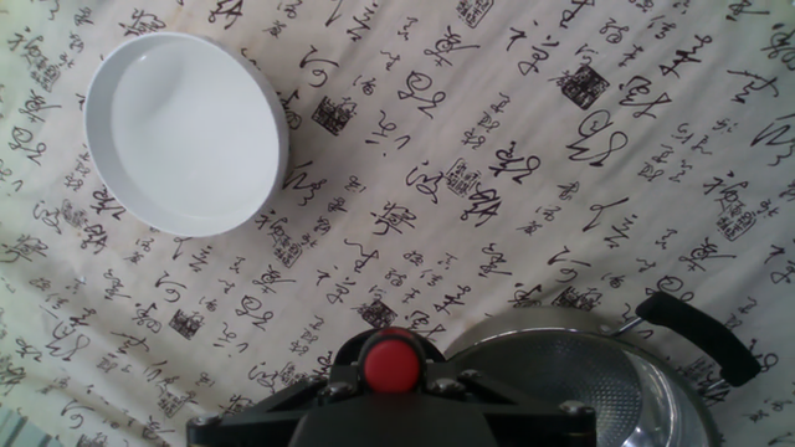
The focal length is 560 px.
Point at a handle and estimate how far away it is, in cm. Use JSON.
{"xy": [663, 311], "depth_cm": 44.0}
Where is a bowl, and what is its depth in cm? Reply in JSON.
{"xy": [186, 123], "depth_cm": 54.5}
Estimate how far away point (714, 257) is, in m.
0.53
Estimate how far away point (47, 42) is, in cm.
56.9
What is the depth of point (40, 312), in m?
0.68
